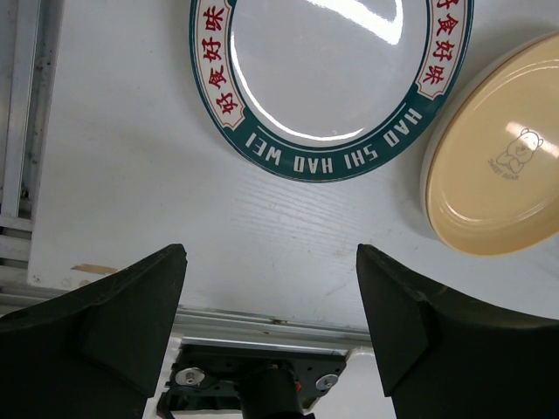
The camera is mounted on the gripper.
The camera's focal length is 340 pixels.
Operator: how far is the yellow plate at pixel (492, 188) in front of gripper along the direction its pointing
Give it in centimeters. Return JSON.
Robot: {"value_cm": 14.0}
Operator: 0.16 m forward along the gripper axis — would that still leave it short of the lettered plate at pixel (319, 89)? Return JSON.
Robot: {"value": false}
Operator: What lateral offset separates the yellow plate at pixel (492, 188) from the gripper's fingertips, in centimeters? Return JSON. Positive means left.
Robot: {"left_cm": -20.6}
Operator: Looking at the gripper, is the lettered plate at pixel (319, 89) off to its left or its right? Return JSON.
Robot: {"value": "right"}
